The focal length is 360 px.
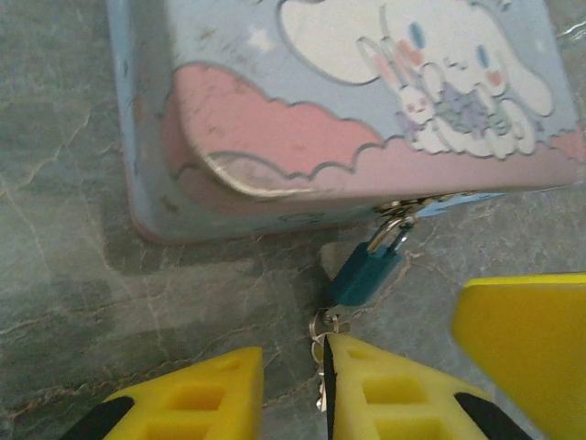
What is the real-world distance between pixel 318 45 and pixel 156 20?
34mm

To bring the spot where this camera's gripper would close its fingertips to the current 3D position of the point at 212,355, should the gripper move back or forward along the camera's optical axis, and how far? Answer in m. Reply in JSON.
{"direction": "forward", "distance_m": 0.034}

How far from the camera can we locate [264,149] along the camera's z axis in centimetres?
6.4

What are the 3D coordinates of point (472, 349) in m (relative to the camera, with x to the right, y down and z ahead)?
(0.046, 0.033, 0.090)

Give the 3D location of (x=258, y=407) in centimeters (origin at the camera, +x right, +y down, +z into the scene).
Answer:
(-0.7, 4.4, 8.5)

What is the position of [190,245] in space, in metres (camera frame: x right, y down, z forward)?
(-0.036, 0.009, 0.131)

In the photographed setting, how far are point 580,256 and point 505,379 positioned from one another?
0.957 ft

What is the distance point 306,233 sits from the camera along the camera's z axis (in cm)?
15.9

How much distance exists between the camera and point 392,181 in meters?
0.082

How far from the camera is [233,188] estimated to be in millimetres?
60

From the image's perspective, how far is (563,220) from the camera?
0.298 metres

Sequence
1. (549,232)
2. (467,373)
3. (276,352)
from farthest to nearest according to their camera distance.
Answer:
(549,232) → (467,373) → (276,352)

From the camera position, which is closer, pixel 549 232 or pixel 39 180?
pixel 39 180

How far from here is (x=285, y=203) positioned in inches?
2.72

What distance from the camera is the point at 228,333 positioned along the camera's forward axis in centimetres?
13.2

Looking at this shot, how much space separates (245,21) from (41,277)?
0.093 meters

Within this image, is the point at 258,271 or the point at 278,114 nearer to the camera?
the point at 278,114

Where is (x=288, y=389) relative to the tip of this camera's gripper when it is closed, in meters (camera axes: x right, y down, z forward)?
(-0.001, 0.031, 0.046)

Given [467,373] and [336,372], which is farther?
[467,373]

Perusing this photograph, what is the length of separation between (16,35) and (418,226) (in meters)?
0.192

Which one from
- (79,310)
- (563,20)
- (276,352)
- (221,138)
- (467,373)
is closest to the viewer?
(221,138)

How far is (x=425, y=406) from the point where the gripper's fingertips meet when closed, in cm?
4.0

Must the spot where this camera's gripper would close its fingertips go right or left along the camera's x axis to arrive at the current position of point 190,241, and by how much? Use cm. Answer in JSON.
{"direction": "left", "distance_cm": 3.6}

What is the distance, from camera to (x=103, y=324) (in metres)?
0.112

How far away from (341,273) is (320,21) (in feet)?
0.294

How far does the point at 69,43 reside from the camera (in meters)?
0.124
